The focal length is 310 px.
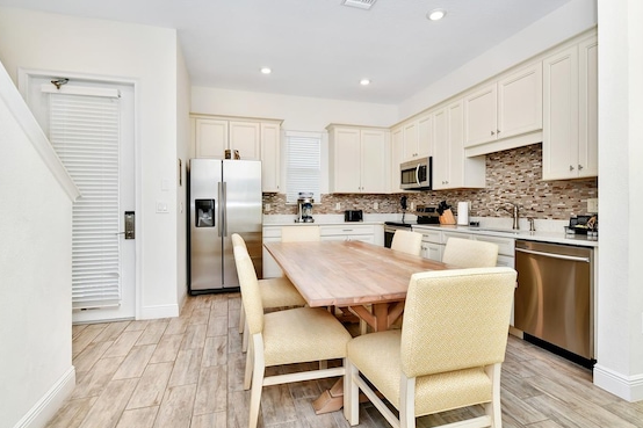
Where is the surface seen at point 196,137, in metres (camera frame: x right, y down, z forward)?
(-1.76, -1.08, 4.39)

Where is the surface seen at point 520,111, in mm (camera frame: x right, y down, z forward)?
(1863, -961, 2927)

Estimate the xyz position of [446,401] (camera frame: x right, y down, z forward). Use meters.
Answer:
(0.48, 0.72, 1.21)

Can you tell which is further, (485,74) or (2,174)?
(485,74)

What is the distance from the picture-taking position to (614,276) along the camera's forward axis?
1923mm

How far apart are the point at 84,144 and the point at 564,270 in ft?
13.8

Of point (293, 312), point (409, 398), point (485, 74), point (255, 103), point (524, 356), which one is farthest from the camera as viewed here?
point (255, 103)

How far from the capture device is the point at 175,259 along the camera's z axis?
3.23 metres

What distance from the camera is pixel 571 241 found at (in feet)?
7.08

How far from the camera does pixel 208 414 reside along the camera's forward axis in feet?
5.64

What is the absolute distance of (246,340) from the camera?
2358 millimetres

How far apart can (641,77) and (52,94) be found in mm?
4573

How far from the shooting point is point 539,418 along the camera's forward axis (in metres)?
1.68

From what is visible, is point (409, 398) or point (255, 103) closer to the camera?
point (409, 398)

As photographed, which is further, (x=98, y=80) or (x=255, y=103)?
(x=255, y=103)

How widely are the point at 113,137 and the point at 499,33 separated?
13.1 ft

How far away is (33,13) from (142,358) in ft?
10.6

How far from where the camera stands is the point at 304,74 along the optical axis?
420 centimetres

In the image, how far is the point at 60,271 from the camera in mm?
1793

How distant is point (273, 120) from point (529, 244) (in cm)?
360

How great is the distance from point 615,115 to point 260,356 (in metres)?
2.49

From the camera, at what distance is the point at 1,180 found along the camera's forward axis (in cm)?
132

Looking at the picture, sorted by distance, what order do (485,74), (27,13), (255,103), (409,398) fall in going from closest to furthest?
1. (409,398)
2. (27,13)
3. (485,74)
4. (255,103)
